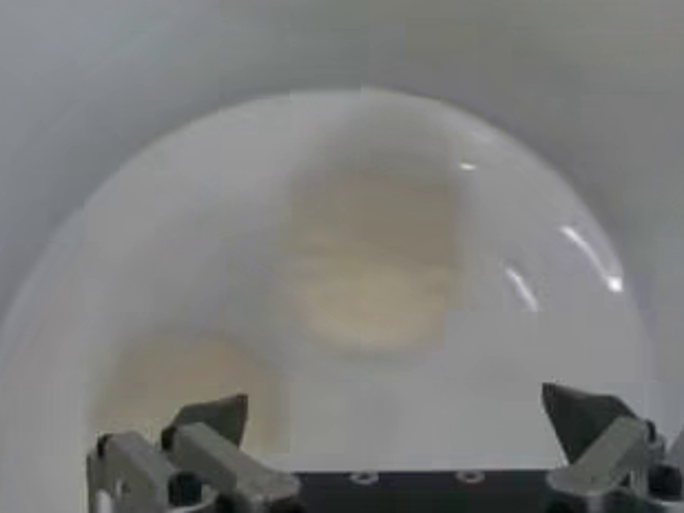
The camera is separated from the spot at pixel column 463, row 40 by 14 in.
Straight-line distance, the spot at pixel column 175, row 149 to the spot at pixel column 372, row 197: 4 in.
Weighing the spot at pixel column 649, row 5 against the spot at pixel column 175, row 149 for camera distance, the nearer is the spot at pixel column 175, row 149.
Measured from the camera, the spot at pixel column 372, row 197 is 13 in away.
